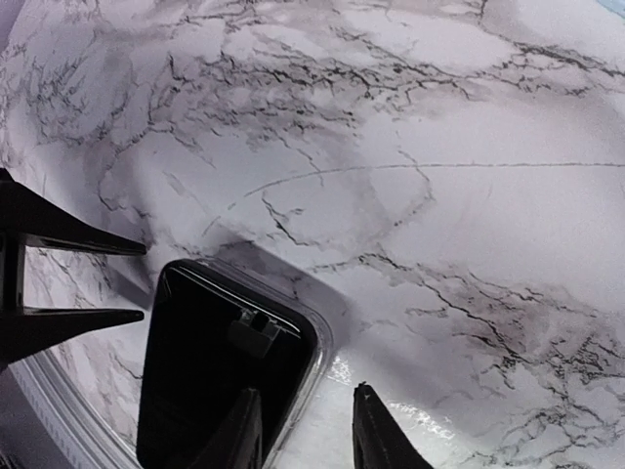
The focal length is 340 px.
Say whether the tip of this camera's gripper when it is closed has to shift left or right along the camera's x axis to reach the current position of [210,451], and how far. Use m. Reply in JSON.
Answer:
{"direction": "left", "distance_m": 0.021}

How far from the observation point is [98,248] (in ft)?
0.456

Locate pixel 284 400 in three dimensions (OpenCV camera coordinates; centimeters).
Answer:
(-0.8, 6.4, 11.8)

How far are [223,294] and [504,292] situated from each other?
10.4 cm

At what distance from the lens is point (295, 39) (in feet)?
0.461

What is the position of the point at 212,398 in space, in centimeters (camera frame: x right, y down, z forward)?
(-3.9, 7.0, 12.7)

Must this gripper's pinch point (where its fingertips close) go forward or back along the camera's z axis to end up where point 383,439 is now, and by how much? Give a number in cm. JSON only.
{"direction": "back", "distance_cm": 2.9}

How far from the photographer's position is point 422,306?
118 mm

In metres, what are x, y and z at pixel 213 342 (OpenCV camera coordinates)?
(-0.036, 0.043, 0.125)

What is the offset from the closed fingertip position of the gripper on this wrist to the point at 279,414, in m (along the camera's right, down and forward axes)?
(-0.011, 0.020, 0.025)

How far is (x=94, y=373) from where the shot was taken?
19.5 centimetres

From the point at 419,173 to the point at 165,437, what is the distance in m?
0.171

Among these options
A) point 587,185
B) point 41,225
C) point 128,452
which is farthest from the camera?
point 128,452

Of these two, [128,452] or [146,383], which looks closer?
[146,383]

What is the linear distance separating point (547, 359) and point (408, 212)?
0.263ft

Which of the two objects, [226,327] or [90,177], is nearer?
[226,327]

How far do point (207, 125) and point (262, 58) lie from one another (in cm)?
4.3

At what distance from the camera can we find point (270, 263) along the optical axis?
0.142 meters

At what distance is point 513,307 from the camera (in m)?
0.105

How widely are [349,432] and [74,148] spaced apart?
25.7 centimetres

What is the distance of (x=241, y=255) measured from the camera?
14.8 cm

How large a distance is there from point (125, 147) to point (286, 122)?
0.110 m

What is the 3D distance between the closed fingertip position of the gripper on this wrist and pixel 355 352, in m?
0.039

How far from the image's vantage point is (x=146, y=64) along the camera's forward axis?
0.588 feet

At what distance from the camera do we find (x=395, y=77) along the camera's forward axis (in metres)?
0.123

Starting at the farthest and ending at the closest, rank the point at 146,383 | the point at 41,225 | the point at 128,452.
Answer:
the point at 128,452 → the point at 146,383 → the point at 41,225
